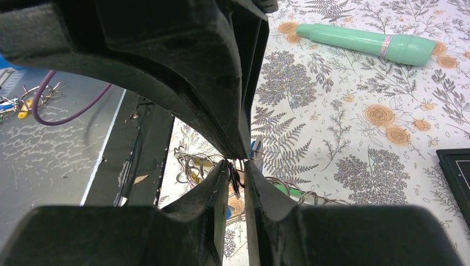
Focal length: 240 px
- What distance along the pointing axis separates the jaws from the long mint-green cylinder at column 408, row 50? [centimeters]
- 26.3 cm
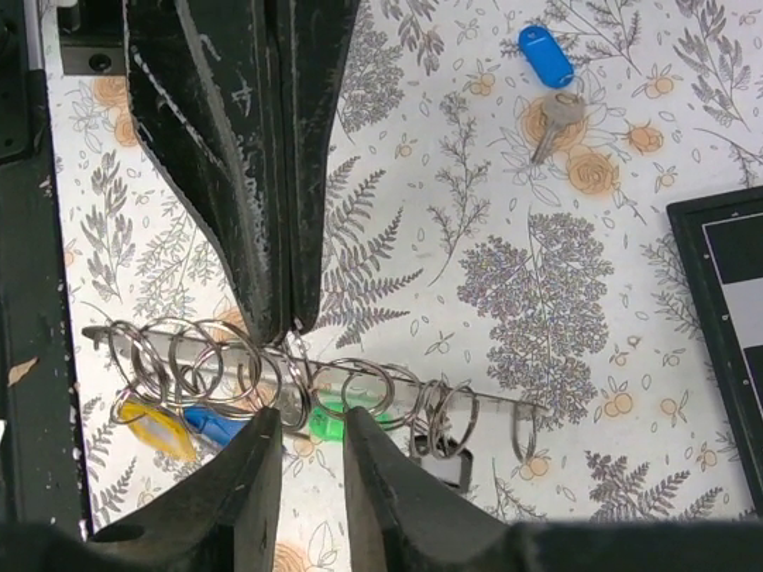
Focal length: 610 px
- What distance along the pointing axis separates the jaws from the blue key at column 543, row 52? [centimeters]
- 31.0 cm
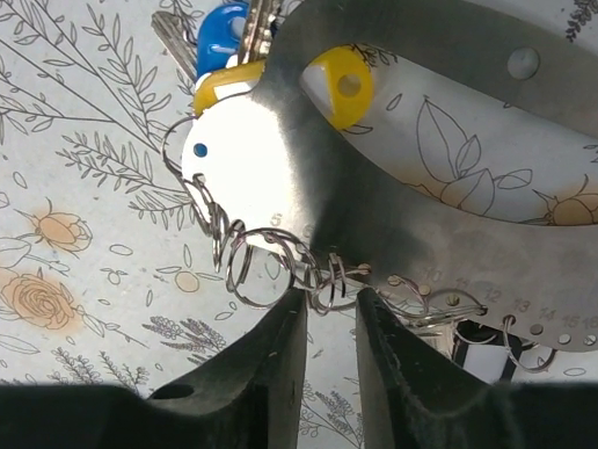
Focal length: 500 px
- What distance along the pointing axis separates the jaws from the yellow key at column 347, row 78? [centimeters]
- 3.4 cm
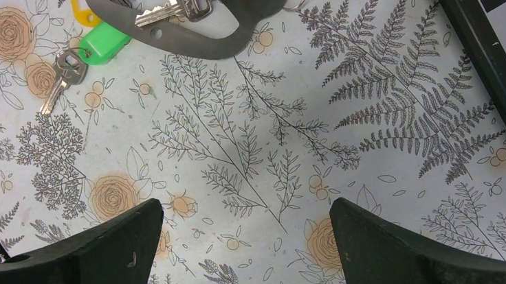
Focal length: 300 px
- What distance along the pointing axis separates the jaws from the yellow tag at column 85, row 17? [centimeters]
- 13.8 cm
